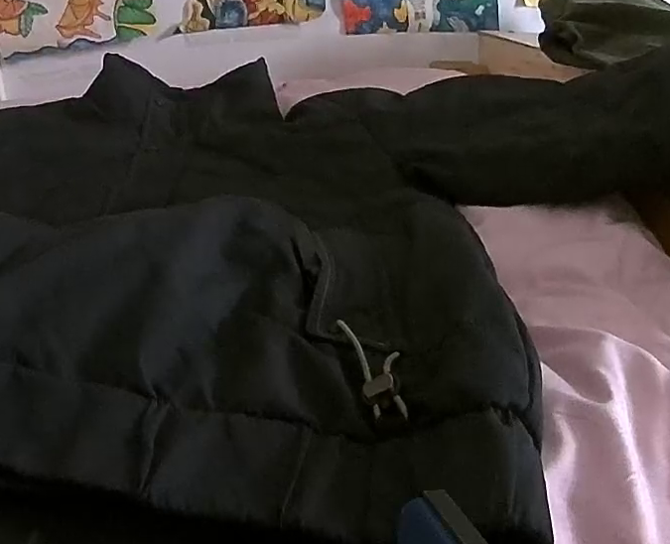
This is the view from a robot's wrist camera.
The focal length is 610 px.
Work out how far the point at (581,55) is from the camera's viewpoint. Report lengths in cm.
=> It's roughly 58.9 centimetres from the lens.
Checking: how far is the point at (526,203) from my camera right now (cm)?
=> Its depth is about 44.7 centimetres.
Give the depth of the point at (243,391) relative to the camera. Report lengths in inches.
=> Roughly 7.6 inches from the viewpoint.
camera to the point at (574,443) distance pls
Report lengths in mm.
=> The depth is 207 millimetres.
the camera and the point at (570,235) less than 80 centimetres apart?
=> yes
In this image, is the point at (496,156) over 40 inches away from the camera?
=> no
